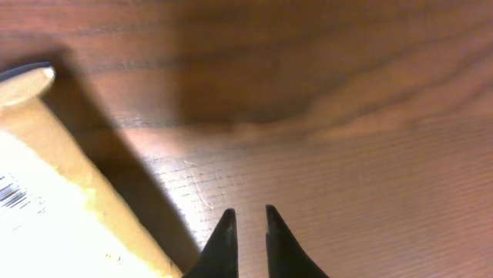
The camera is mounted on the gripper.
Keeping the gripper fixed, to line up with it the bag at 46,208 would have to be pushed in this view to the right.
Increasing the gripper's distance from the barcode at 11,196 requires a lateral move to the right.
